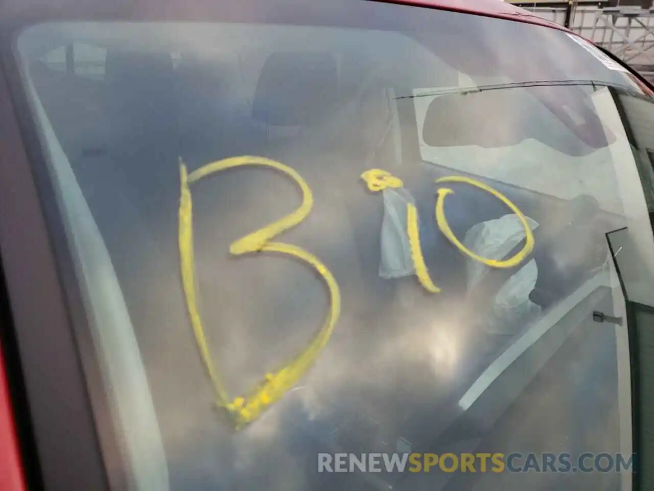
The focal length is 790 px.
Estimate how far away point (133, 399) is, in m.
1.485
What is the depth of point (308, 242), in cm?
175.6
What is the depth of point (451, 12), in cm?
234.6
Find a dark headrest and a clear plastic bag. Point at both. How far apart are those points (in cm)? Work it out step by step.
Dark headrest: at (296, 89), depth ≈ 203.5 cm
Clear plastic bag: at (516, 284), depth ≈ 187.8 cm
Difference in the image plane ≈ 72.8 cm
Depth difference = 203.5 - 187.8 = 15.7 cm
Distance = √(difference in the image plane² + depth difference²) = √(72.8² + 15.7²) = 74.5 cm
